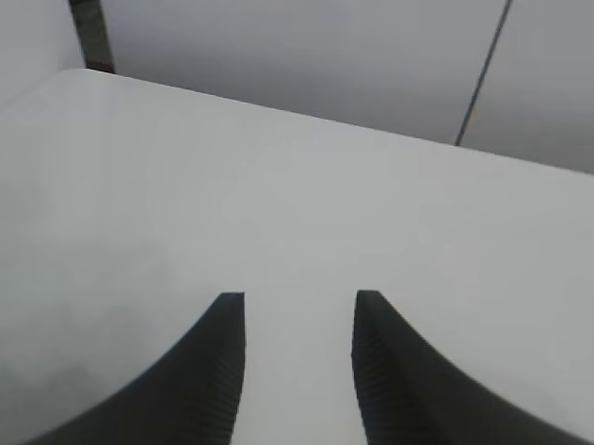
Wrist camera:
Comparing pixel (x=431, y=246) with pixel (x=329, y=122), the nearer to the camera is pixel (x=431, y=246).
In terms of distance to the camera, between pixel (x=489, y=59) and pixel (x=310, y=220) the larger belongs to pixel (x=489, y=59).
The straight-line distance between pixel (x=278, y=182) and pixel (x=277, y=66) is 194 millimetres.
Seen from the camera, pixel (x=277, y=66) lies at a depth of 534 millimetres.
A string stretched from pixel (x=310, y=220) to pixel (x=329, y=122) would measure 141 millimetres.
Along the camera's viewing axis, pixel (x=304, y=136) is 448 millimetres out.
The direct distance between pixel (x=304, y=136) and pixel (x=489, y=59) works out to 201 millimetres.
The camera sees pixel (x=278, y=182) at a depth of 399 millimetres.
